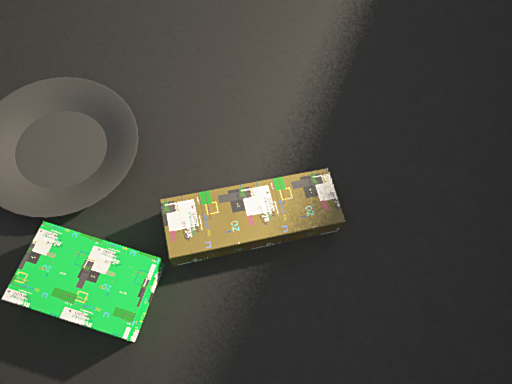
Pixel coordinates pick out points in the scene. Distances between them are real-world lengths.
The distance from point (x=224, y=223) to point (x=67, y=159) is 8.5 inches.
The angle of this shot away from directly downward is 23 deg.
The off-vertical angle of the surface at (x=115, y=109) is 68 deg.
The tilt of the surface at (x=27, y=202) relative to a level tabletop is 22 deg.
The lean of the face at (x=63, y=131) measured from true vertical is 90 deg.
